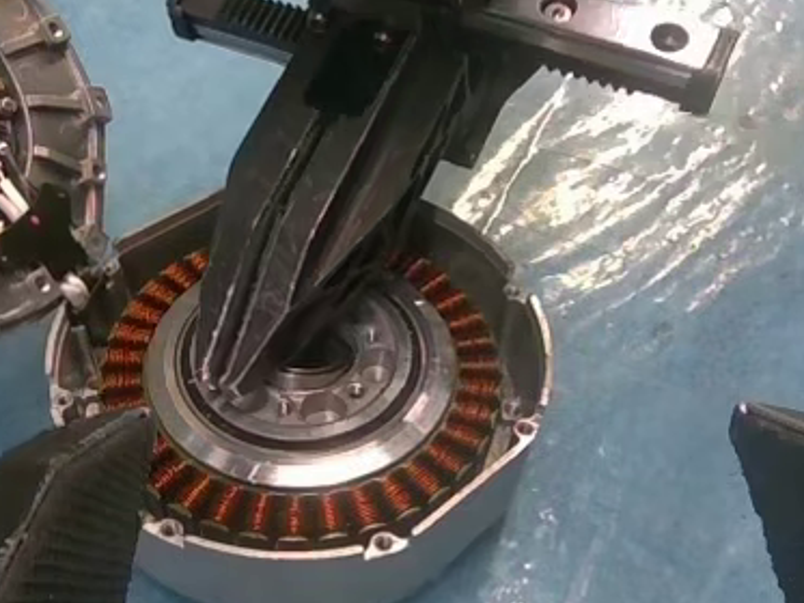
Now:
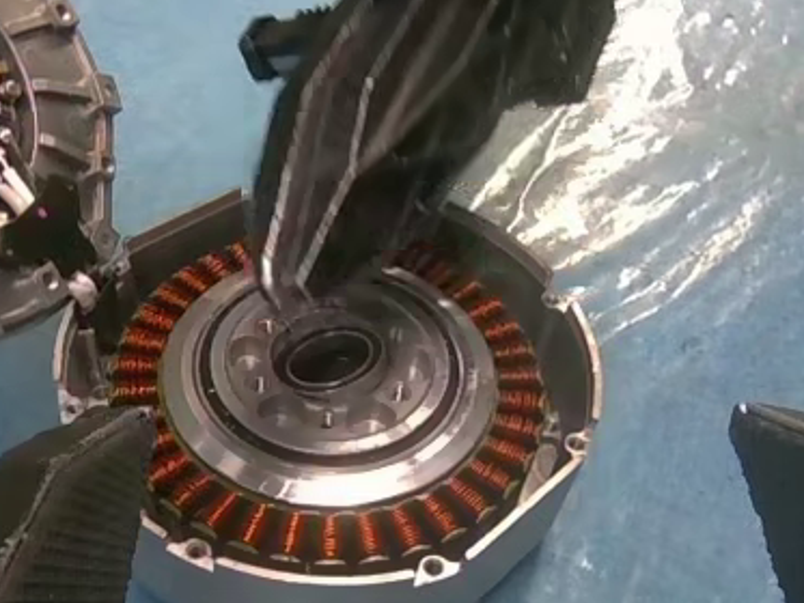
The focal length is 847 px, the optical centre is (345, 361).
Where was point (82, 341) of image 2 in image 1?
[75, 337]
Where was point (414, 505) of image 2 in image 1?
[373, 486]
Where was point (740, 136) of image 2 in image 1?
[726, 125]
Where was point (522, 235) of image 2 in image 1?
[503, 227]
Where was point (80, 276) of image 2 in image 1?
[72, 278]
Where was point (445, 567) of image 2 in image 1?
[394, 543]
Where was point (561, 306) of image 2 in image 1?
[521, 298]
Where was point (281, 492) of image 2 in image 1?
[250, 475]
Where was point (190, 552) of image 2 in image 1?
[164, 530]
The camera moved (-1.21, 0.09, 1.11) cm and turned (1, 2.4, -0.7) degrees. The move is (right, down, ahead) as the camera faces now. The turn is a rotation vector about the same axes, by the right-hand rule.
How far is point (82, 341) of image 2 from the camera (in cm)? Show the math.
Match in image 1: (75, 337)
Lens distortion: small
Without the rotation = (75, 337) rotated by (-1, -2.4, 0.7) degrees = (36, 348)
Parallax in x = 36 − 82 = -46 px
Pixels from centre = 36 − 345 = -309 px
Depth = (focal length × move right − pixels from centre × move ahead) / parallax = (847 × (-1.21) − (-309) × 1.11) / (-46) = (-1024.87 − (-342.99)) / (-46) = -681.88 / (-46) = 14.8 cm
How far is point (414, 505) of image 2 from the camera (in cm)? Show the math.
Match in image 1: (373, 486)
Lens distortion: small
Without the rotation = (373, 486) rotated by (-1, -2.4, 0.7) degrees = (336, 501)
Parallax in x = 336 − 414 = -78 px
Pixels from centre = 336 − 345 = -9 px
Depth = (focal length × move right − pixels from centre × move ahead) / parallax = (847 × (-1.21) − (-9) × 1.11) / (-78) = (-1024.87 − (-9.99)) / (-78) = -1014.88 / (-78) = 13.0 cm
